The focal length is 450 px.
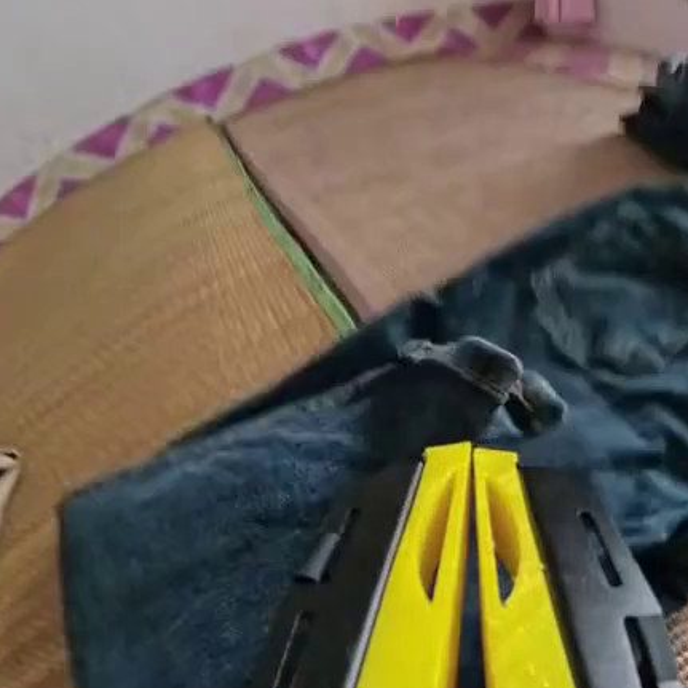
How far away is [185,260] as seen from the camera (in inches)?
33.96

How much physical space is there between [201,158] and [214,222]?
2.155ft

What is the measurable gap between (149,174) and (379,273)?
133.3 centimetres

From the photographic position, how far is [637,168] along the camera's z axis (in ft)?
2.263

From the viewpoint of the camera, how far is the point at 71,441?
59.1 cm

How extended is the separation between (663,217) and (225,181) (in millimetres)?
1021

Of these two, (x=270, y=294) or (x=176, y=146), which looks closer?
(x=270, y=294)

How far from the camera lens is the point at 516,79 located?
1.369 m

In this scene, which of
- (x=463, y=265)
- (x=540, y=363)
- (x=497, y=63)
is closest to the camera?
(x=540, y=363)

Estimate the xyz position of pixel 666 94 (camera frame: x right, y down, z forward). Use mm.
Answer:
(551, -513, 653)

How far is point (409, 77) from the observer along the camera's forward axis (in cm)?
167.3

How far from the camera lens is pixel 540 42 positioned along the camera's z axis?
200.4cm

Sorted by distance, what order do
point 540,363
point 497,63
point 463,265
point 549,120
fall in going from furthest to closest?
point 497,63, point 549,120, point 463,265, point 540,363

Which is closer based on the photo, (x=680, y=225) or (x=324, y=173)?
(x=680, y=225)

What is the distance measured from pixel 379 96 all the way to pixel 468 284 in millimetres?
1291

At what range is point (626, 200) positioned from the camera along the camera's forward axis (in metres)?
0.502

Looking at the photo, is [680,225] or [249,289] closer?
[680,225]

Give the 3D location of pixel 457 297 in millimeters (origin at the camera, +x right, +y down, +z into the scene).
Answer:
(118, -51, 473)

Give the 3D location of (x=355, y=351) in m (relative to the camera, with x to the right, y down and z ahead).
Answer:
(0.011, 0.008, 0.448)

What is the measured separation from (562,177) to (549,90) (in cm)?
73.2

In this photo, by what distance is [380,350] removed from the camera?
444 mm

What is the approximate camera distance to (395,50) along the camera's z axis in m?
2.075

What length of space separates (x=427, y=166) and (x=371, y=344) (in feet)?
1.830
